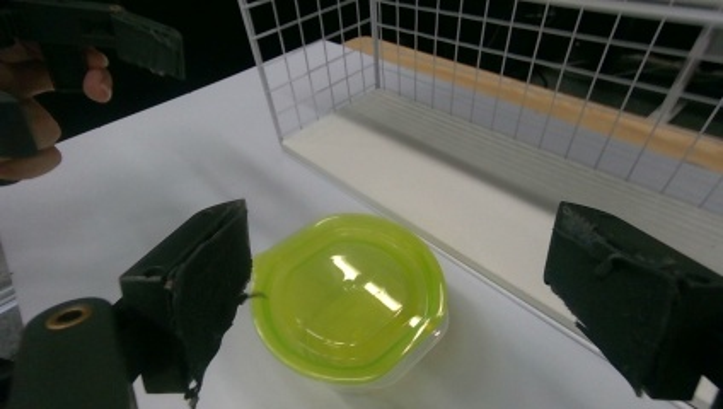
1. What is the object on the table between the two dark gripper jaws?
A round container with a green lid
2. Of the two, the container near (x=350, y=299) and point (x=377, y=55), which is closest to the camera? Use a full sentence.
Comparing the container near (x=350, y=299) with point (x=377, y=55), the nearer to the camera is the container near (x=350, y=299).
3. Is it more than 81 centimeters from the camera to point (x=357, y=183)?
No.
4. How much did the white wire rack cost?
Can't tell from the photo
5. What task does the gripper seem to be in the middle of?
It seems to be reaching for an object on the white table to grasp it.
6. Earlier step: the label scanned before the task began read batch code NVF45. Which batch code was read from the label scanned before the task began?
The batch code was NVF45.
